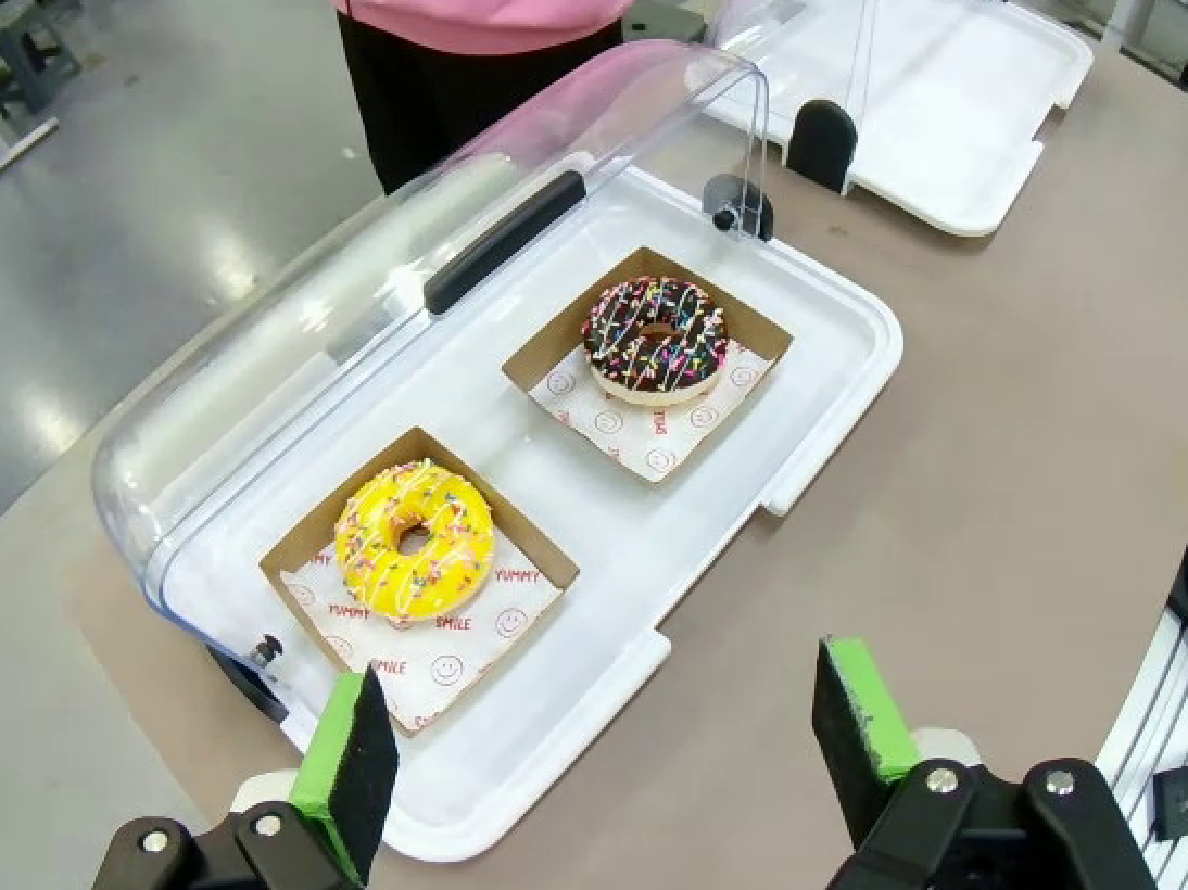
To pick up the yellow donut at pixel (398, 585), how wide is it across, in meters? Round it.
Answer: 0.09 m
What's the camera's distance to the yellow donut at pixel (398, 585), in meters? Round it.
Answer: 0.42 m
